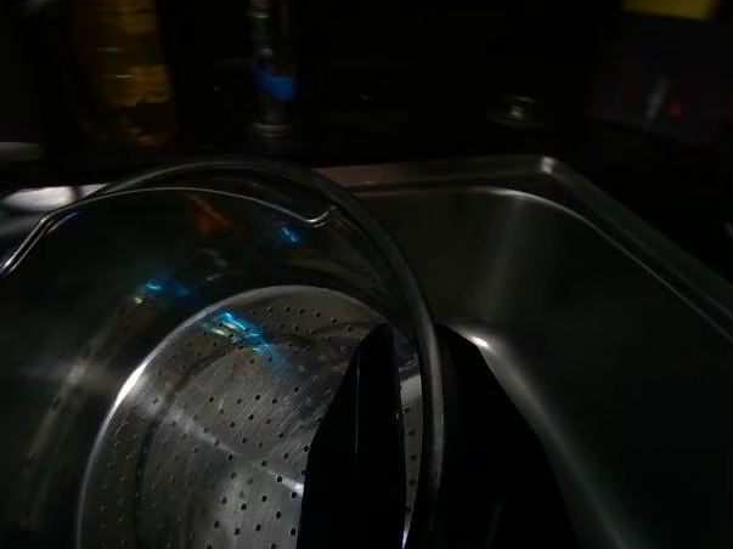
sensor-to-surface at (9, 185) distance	354 millimeters
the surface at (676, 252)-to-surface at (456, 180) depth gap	76 millimeters
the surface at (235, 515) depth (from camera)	143 millimeters
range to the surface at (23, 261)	138 millimeters
